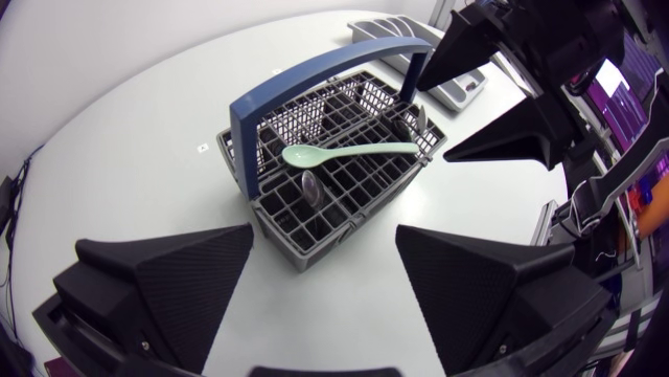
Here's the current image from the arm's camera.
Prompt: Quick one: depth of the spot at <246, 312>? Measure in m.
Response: 0.234 metres or so.

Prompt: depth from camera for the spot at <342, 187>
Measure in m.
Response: 0.203 metres.

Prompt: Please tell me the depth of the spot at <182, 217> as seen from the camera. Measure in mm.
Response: 284 millimetres or so.

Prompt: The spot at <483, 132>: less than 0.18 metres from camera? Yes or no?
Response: yes

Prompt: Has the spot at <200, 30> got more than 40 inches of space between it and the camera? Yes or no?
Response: no

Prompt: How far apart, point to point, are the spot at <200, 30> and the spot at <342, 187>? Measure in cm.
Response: About 61.8 centimetres, straight-line.

